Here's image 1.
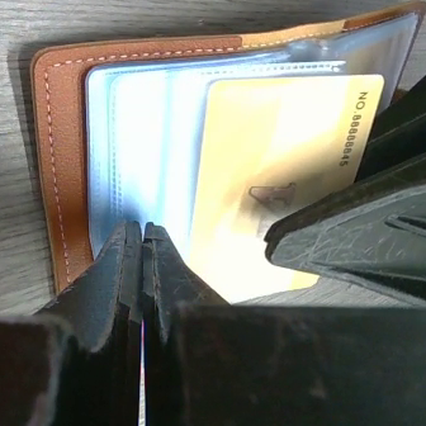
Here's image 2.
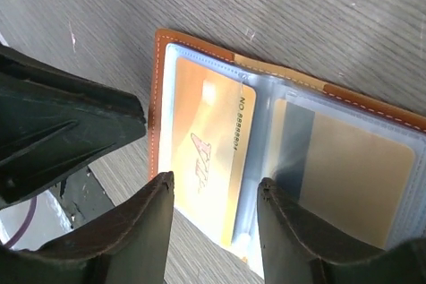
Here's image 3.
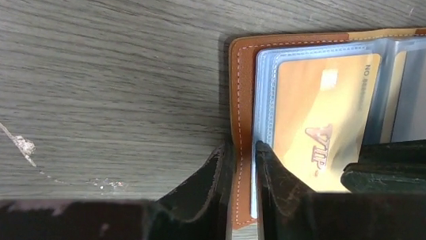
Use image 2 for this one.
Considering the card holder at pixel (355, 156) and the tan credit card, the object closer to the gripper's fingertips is the tan credit card.
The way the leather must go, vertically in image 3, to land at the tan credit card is down.
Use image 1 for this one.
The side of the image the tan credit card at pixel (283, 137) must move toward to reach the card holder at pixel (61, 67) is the left.
